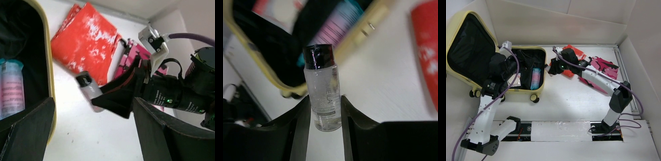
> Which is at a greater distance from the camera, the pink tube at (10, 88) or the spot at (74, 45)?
The spot at (74, 45)
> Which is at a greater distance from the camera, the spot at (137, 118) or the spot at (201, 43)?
The spot at (201, 43)
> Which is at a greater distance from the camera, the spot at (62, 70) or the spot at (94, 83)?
The spot at (62, 70)
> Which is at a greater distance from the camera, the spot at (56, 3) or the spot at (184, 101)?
The spot at (56, 3)
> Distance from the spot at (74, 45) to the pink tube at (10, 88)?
251 millimeters
